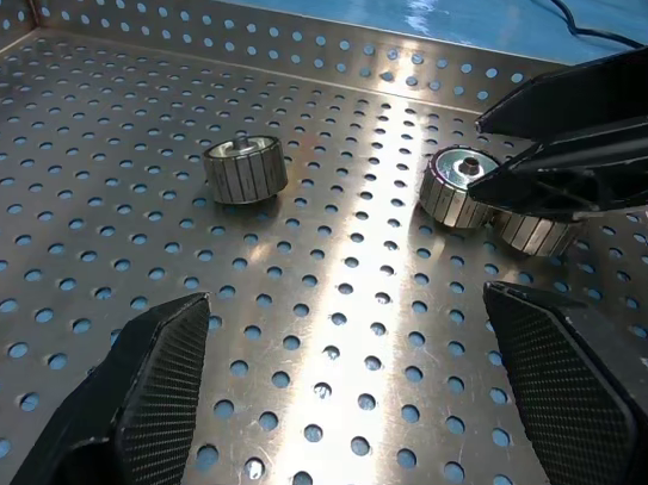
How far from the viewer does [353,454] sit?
5.77 inches

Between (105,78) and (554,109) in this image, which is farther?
(105,78)

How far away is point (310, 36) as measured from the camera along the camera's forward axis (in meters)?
0.285

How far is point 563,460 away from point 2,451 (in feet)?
0.489

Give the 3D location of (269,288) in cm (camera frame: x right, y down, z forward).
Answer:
(-2.2, 1.9, 18.6)

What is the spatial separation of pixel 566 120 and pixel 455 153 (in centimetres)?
4.8

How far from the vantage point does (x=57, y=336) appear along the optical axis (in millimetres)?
161

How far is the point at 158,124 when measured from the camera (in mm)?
252

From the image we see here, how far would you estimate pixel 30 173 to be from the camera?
21.6 centimetres

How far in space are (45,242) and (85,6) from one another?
0.195 meters

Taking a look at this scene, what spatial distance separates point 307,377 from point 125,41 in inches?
10.43

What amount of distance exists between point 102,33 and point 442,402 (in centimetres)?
30.9

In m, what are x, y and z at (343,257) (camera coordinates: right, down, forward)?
(0.008, 0.007, 0.202)

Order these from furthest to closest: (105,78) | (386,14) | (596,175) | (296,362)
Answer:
(386,14) → (105,78) → (296,362) → (596,175)

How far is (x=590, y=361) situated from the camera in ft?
0.235

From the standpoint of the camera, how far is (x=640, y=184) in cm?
14.2

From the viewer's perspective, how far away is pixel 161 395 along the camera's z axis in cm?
7.5

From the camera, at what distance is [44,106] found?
253 mm

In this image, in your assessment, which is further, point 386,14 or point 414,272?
point 386,14

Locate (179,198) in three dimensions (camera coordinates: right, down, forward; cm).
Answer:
(-6.7, -2.0, 21.6)

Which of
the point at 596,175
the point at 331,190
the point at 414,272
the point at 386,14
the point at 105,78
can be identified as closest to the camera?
the point at 596,175

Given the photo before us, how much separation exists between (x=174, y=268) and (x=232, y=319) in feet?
0.113

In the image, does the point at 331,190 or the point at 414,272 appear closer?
the point at 414,272
